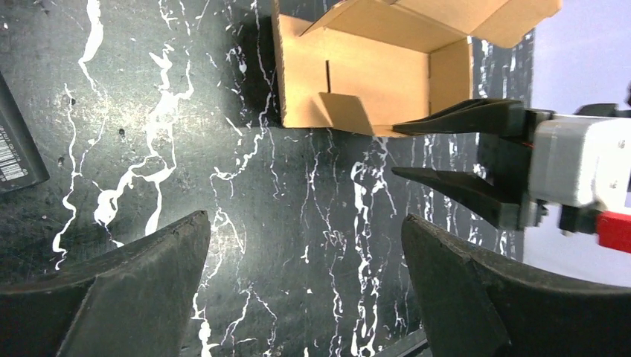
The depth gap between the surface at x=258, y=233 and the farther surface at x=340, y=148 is 5.3 cm.
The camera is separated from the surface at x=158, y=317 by 9.8 cm.
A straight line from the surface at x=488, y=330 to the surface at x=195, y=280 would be 10.5 cm long.
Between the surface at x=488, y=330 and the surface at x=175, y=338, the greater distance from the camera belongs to the surface at x=175, y=338.
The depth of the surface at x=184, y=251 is 11.8 cm.
